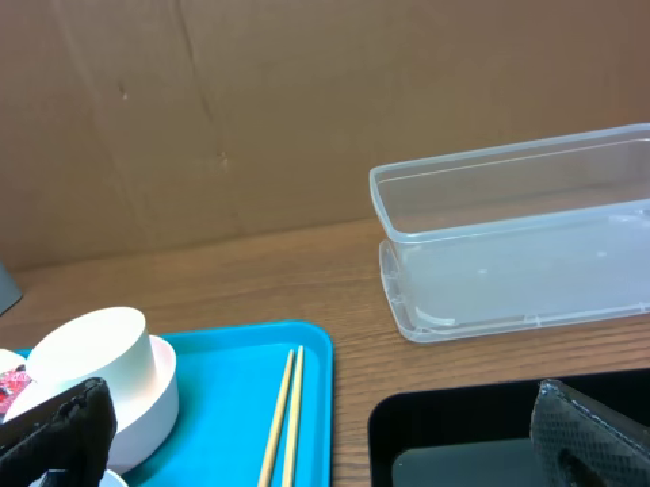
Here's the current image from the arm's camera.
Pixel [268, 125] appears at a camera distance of 58 cm.
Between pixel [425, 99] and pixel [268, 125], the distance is 21 cm.
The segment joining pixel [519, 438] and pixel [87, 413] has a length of 27 cm.
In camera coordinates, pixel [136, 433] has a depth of 29 cm.
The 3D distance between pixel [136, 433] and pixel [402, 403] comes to 18 cm.
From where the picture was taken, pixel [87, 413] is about 9 cm away.
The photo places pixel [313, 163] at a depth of 60 cm.
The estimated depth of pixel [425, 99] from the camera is 57 cm.
